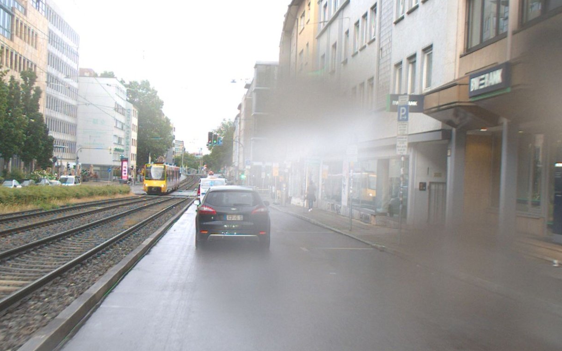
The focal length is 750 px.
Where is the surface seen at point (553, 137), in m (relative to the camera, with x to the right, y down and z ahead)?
(6.15, -0.81, 17.32)

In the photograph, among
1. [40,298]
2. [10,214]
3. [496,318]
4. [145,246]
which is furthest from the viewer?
[10,214]

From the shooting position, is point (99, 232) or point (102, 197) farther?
point (102, 197)

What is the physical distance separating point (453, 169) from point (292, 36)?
53.0 meters

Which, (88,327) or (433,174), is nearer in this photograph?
(88,327)

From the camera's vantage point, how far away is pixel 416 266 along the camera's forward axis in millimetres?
15148

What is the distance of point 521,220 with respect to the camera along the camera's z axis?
61.3ft

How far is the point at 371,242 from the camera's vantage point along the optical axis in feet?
68.1

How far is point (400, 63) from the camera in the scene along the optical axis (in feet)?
86.8

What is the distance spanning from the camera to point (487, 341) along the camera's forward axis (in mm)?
7600

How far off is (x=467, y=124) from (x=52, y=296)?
14.1 metres

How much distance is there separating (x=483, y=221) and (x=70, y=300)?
14.3 m

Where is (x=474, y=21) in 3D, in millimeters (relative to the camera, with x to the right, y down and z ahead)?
(5275, -4011, 20821)

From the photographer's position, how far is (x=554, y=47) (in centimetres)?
1284

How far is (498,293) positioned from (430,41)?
1259cm

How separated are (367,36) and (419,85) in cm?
850

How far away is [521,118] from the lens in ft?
55.7

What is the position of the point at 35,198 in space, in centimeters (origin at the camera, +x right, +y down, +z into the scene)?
(-1183, 105, 3549)

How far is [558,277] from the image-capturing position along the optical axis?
40.2 feet

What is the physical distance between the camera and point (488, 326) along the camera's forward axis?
850 centimetres

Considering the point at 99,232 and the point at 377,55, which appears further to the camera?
the point at 377,55

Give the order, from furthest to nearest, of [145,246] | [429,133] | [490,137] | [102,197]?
[102,197]
[429,133]
[490,137]
[145,246]

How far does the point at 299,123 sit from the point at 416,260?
4244cm
